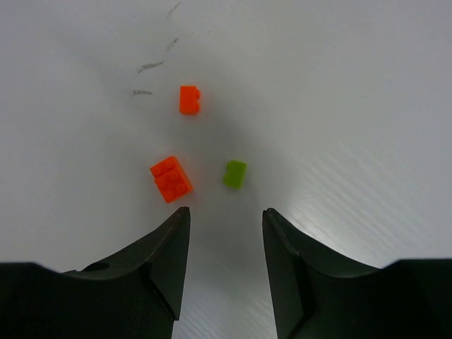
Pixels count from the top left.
Which of the two, the green lego at 233,179 or the orange lego at 171,180, is physically smaller? The green lego
With respect to the orange lego at 171,180, what is the relative position of the green lego at 233,179 along the camera's left/right, up/down and forward/back axes? In centimetres, please. Right by 3.5 centimeters, then up by 0.0 centimeters, then forward by 0.5 centimeters
